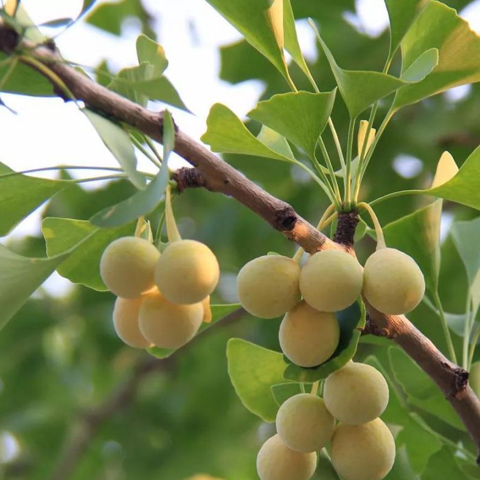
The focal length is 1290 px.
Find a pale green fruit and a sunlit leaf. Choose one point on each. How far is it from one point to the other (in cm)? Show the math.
Pale green fruit: at (363, 452), depth ≈ 51.2 cm
Sunlit leaf: at (371, 81), depth ≈ 49.8 cm
Offset in the image plane ≈ 14.5 cm
Depth offset = 51.2 − 49.8 = 1.4 cm
Total distance = √(offset in the image plane² + depth offset²) = √(14.5² + 1.4²) = 14.6 cm
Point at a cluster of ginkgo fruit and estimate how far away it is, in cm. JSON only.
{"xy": [316, 346], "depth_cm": 48.7}
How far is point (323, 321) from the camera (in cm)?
48.6
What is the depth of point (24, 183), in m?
0.554
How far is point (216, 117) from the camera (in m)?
0.517
